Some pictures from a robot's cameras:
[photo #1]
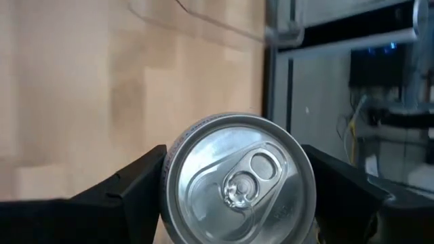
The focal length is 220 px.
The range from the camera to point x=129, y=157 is 31.6 centimetres.
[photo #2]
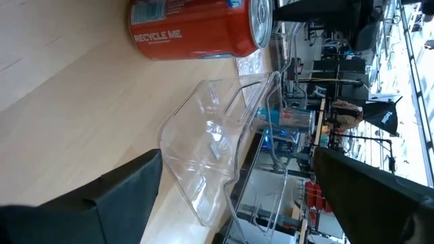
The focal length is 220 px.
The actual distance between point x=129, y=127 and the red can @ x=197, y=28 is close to 12.2 centimetres.
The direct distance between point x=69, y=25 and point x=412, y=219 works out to 22.4 centimetres.
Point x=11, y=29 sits 14.2 centimetres from the camera.
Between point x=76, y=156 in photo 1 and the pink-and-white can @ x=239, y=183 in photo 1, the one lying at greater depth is point x=76, y=156 in photo 1.
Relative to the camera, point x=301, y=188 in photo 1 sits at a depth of 8.6 centimetres.
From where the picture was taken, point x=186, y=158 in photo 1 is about 8.3 centimetres away.
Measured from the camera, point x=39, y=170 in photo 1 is 25.8 centimetres away.
